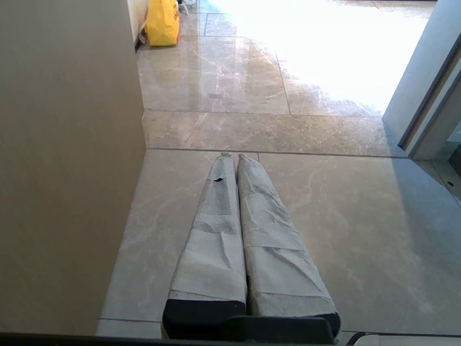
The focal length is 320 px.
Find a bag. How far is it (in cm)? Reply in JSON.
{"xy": [164, 20], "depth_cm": 167.0}
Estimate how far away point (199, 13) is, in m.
2.164
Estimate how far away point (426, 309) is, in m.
0.748
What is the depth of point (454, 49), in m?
0.903
